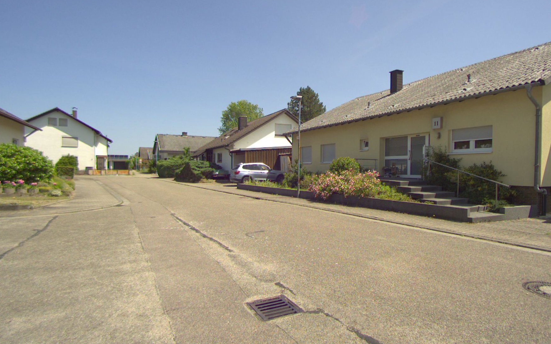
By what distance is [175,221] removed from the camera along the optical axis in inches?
320

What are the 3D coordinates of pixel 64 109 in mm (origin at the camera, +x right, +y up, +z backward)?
(-30998, 8891, -45130)

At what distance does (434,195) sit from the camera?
10.7 meters

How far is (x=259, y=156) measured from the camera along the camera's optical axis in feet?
87.7

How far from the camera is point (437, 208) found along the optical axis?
9466 millimetres

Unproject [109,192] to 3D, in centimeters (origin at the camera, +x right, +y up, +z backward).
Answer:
(-860, -101, -1596)

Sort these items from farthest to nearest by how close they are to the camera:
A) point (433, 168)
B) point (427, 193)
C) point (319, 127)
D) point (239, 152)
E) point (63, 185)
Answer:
point (239, 152)
point (319, 127)
point (63, 185)
point (433, 168)
point (427, 193)

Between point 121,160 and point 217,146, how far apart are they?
45.0 metres

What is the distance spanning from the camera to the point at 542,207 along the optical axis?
10462 mm

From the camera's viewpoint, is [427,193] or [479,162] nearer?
[427,193]

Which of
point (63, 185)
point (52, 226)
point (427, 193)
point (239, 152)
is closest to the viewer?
point (52, 226)

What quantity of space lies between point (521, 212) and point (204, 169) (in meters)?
23.0

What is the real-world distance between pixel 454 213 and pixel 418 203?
1.13 metres

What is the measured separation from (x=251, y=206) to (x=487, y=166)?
28.6ft

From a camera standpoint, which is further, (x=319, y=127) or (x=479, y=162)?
(x=319, y=127)

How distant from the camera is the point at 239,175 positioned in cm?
2266

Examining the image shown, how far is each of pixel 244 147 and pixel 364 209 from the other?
55.0 feet

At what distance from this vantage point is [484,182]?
1093 cm

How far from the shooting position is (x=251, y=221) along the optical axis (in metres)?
8.29

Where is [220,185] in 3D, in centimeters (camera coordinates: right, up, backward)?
(-387, -87, -2159)

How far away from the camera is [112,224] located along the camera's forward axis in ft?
25.1

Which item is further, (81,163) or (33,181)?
(81,163)

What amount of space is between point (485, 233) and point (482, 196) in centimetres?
387
